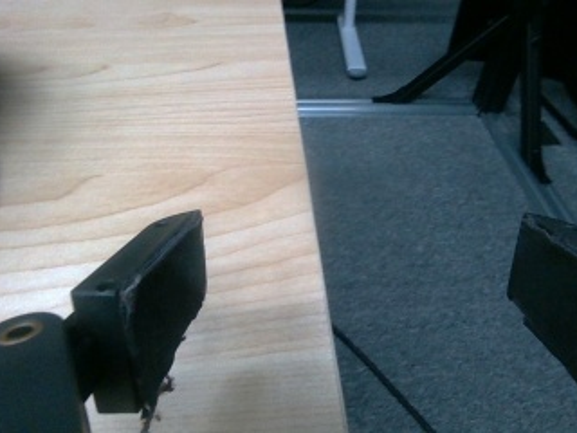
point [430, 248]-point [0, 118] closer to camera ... Point [0, 118].
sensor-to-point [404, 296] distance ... 33 inches.
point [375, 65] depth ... 58 inches.
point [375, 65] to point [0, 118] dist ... 57 inches.
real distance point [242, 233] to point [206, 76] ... 5 inches.
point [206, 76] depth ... 9 inches.
